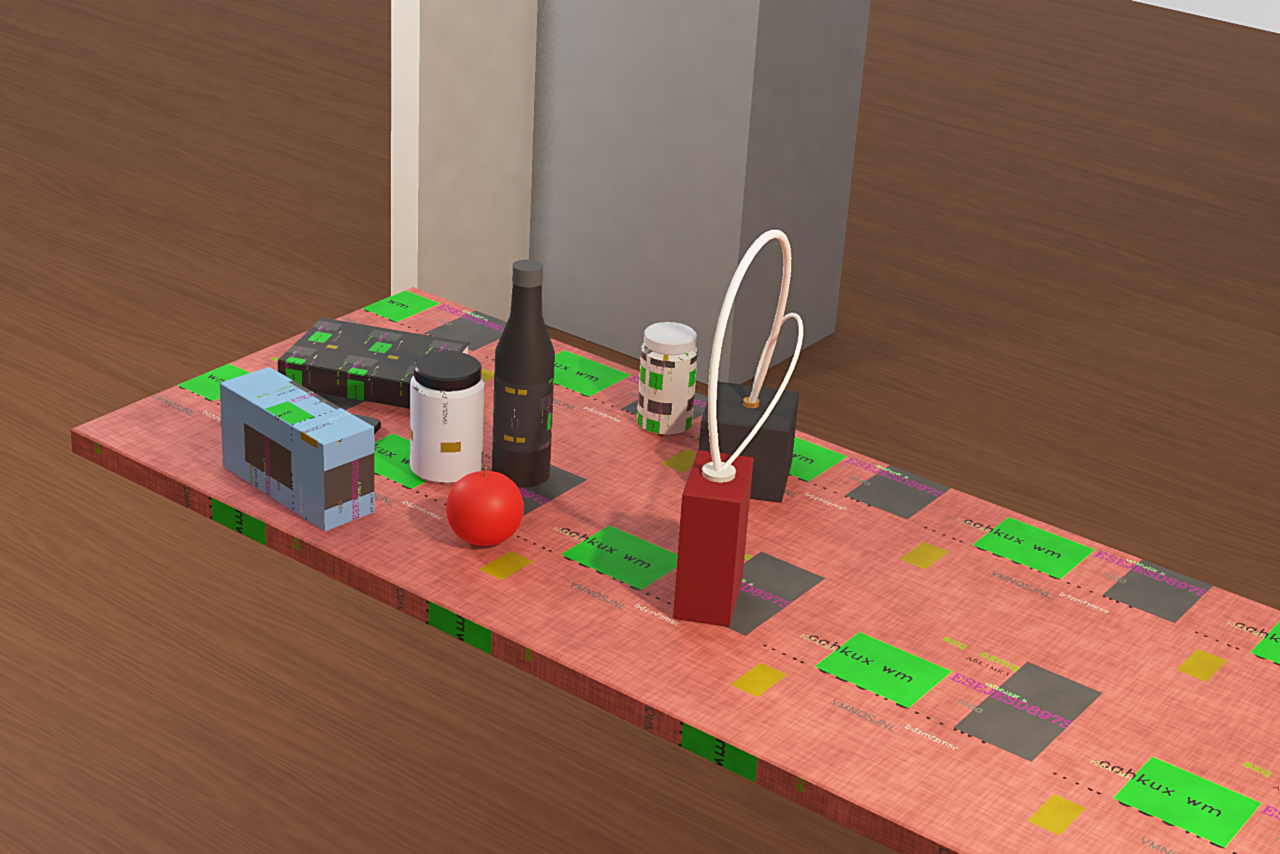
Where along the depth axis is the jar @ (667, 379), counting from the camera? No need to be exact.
Close to 7 feet.
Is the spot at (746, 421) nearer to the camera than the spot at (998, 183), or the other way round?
The spot at (746, 421) is closest.
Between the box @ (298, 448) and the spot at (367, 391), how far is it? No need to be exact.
I'd say 1 foot.
